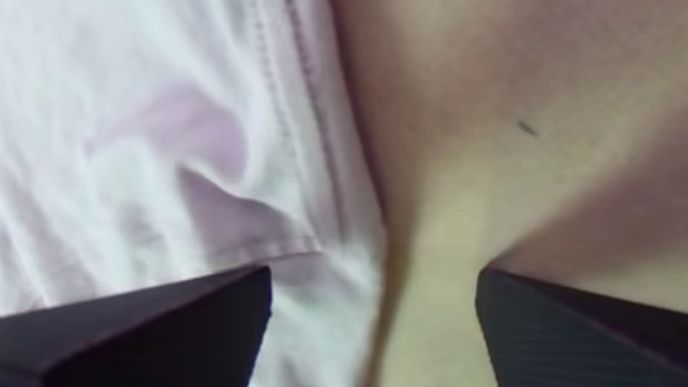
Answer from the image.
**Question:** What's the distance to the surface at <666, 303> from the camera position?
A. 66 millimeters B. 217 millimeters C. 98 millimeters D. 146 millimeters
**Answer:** C.

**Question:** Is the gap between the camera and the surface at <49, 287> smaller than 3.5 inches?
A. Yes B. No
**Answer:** B.

